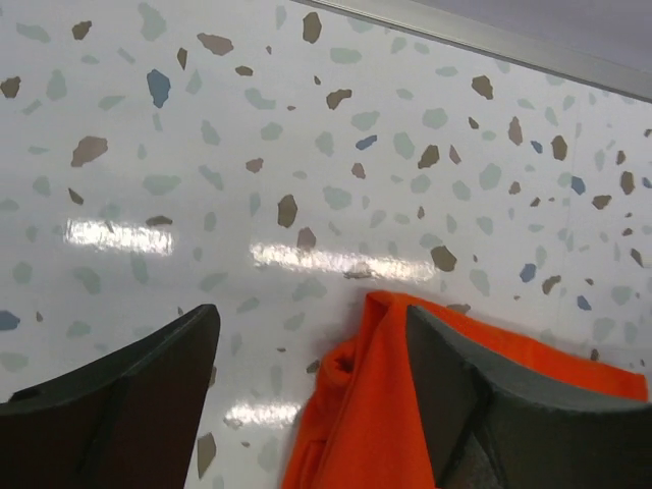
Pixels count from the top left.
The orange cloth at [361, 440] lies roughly 13 centimeters from the fingertips.
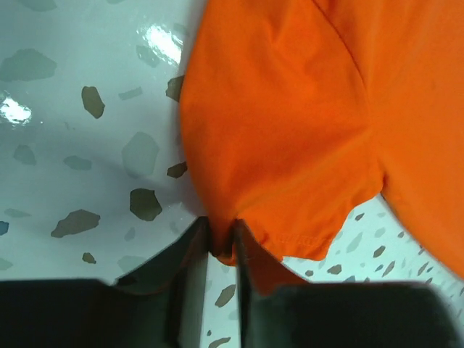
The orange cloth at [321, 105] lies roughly 10 centimeters from the fingertips.
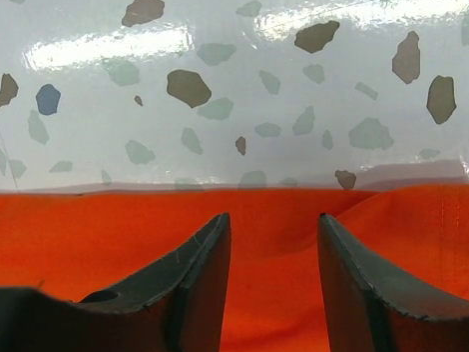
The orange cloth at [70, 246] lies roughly 12 centimeters from the fingertips.
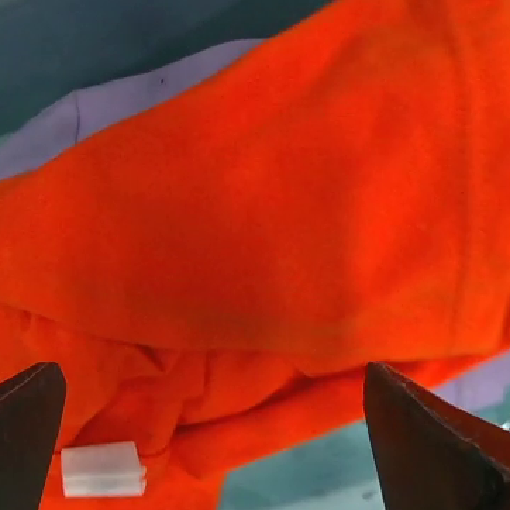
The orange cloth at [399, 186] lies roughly 8 centimeters from the fingertips.
